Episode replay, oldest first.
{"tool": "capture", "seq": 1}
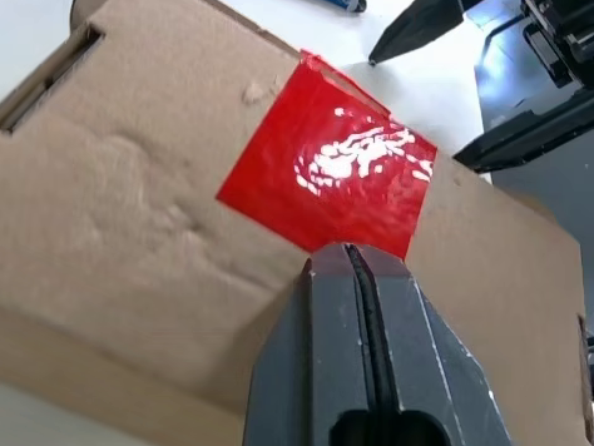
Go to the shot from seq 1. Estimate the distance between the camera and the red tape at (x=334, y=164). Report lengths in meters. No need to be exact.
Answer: 0.12
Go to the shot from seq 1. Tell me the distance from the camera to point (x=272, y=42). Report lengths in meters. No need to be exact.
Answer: 0.13
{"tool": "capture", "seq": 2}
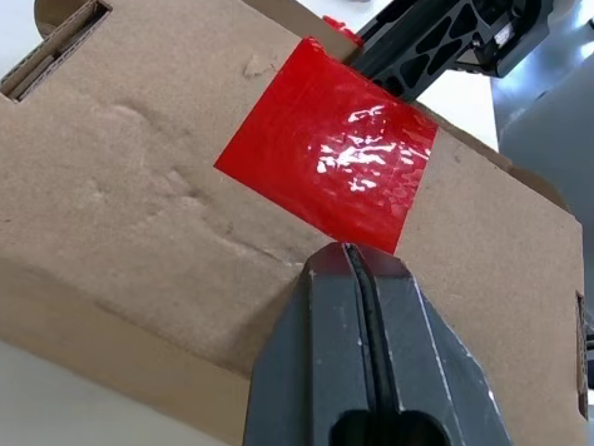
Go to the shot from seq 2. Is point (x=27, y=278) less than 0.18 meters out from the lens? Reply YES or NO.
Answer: YES
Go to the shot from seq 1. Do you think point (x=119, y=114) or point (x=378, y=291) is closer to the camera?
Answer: point (x=378, y=291)
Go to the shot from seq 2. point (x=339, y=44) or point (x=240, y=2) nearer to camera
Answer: point (x=240, y=2)
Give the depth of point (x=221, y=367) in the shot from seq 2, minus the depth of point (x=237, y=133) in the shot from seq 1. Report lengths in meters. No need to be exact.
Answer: -0.02
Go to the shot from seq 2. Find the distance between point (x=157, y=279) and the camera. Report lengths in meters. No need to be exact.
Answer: 0.09
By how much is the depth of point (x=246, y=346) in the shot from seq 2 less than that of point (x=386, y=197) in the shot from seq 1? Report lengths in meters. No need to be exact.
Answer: 0.03
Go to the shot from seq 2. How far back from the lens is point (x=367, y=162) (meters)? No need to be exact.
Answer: 0.12
